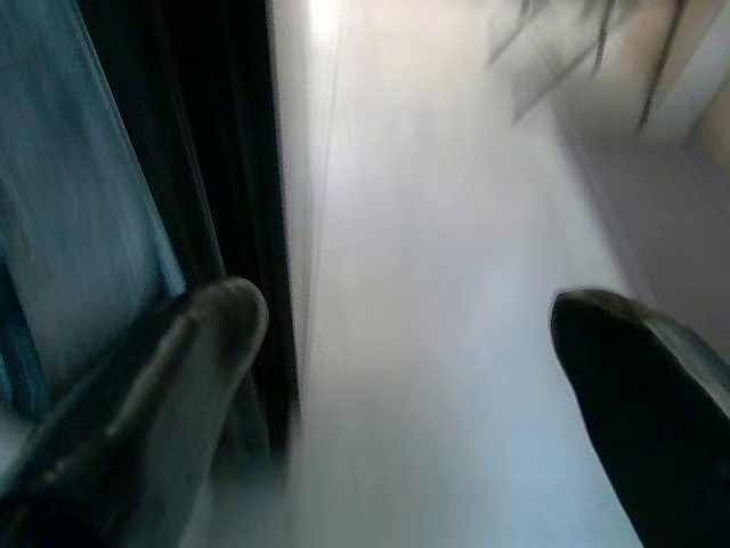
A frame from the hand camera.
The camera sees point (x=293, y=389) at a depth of 697 mm.
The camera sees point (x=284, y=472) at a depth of 720 mm.
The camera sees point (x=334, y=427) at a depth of 760 mm.
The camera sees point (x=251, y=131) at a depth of 284 mm.
